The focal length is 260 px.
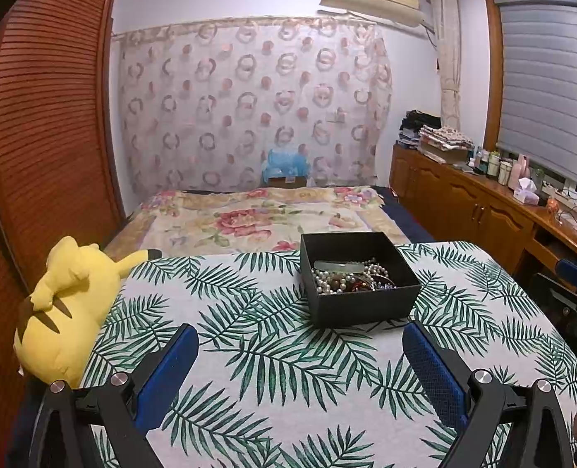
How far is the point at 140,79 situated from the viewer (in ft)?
5.144

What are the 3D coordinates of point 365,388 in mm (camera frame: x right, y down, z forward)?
(76, 153, 211)

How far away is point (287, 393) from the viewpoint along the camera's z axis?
210mm

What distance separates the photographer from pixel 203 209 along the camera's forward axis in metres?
1.299

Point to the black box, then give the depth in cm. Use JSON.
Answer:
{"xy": [360, 302], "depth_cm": 26.3}

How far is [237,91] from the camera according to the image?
1.786m

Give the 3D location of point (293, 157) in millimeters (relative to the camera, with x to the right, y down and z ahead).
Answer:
(41, -647, 2073)

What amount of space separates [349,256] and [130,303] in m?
0.336

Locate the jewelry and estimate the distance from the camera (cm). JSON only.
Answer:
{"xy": [353, 278], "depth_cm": 32.2}

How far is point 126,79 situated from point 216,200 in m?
1.512

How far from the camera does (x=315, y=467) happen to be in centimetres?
14.2

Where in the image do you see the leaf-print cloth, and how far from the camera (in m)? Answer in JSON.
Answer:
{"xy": [260, 385], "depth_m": 0.218}

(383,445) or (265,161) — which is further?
(265,161)

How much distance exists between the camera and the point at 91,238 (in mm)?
885

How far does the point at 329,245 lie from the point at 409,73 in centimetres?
230.2

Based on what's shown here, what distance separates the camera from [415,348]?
0.300 ft

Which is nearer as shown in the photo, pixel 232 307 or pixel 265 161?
pixel 232 307

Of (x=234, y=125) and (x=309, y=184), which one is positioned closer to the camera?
(x=234, y=125)

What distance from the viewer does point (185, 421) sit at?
0.175 metres

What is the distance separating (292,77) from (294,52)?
23.1 cm
